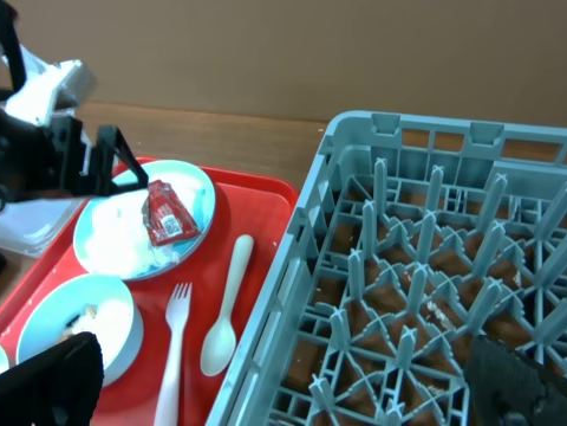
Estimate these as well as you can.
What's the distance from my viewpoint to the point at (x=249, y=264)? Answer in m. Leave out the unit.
0.425
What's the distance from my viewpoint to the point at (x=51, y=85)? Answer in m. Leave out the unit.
0.322
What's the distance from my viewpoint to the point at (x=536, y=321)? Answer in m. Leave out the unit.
0.323
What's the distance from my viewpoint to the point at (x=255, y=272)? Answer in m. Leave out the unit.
0.417
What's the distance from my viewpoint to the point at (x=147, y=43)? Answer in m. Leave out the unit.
0.548
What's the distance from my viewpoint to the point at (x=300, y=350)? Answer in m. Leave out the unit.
0.353
